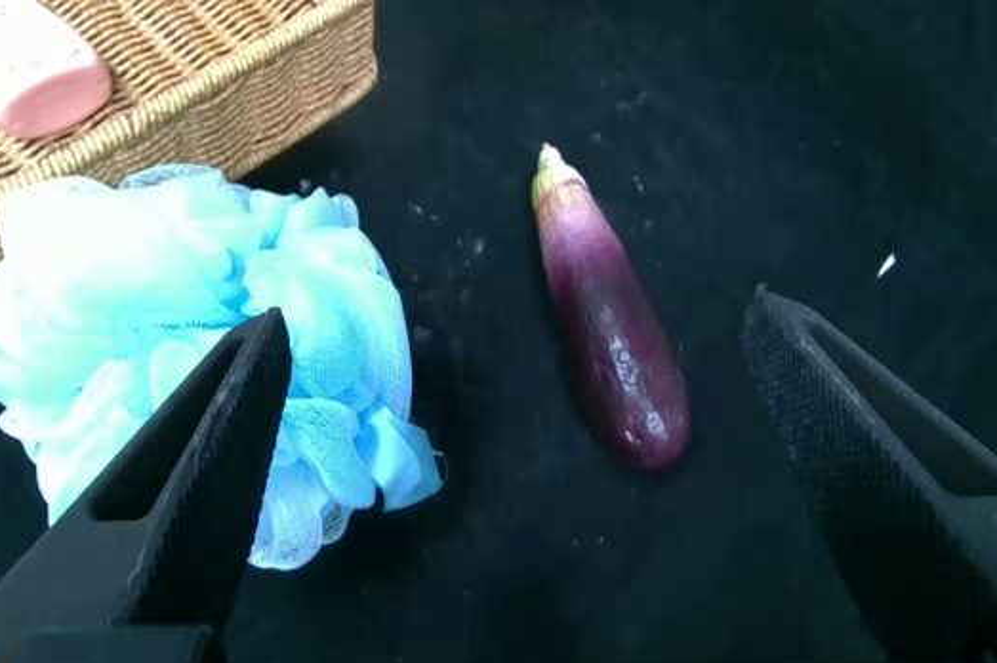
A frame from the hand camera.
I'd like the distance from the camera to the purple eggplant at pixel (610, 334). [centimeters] 26.2
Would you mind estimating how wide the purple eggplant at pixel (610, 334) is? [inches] 1.5
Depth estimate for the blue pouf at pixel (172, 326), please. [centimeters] 16.6
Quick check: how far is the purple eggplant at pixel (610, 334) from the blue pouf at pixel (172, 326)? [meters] 0.170
